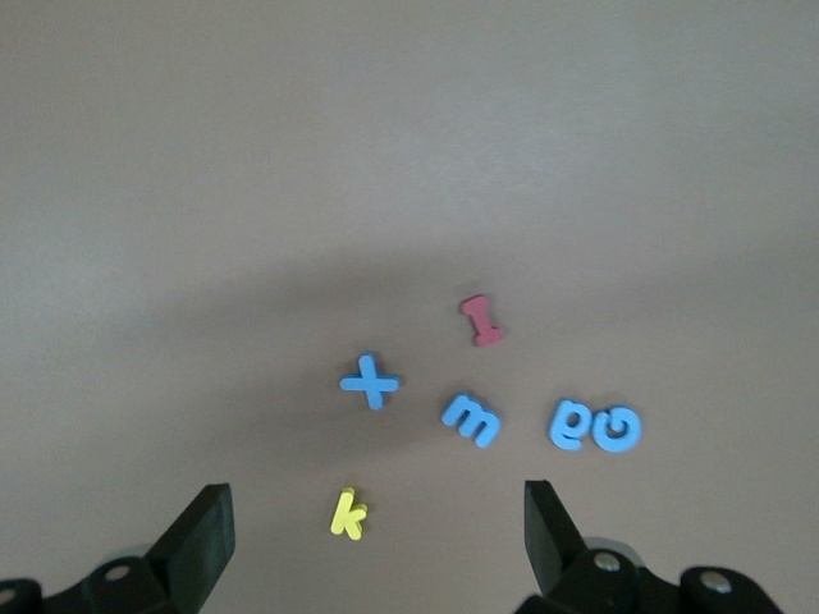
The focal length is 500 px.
Does a 4.3 centimetres opening suffice to grasp the blue letter seen at (564,435) across its width? Yes or no? Answer: yes
Could you estimate how far the blue letter seen at (564,435) is from the camera (cm)? Reply in plain English. Answer: 33 centimetres, roughly.
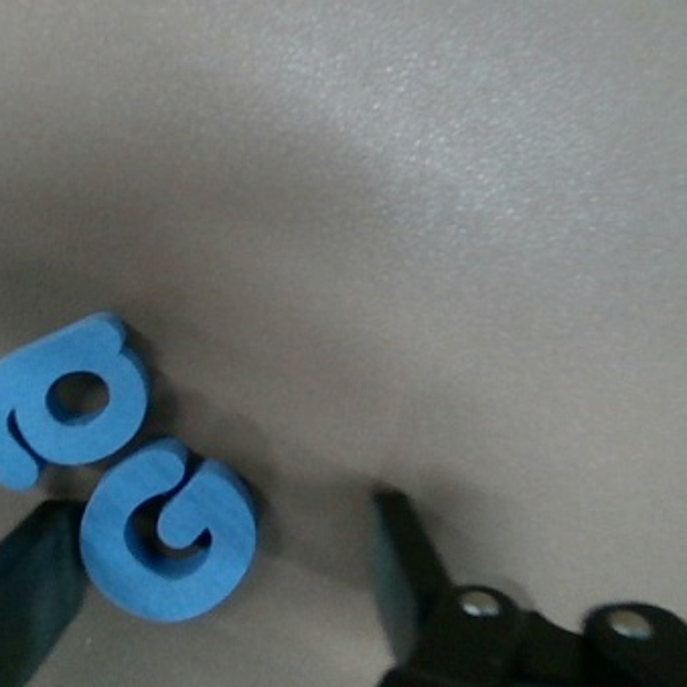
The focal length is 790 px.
Could you estimate how far the blue letter seen at (157,588) is from the camera (cm)? Reply in plain English. Answer: 14 centimetres, roughly.
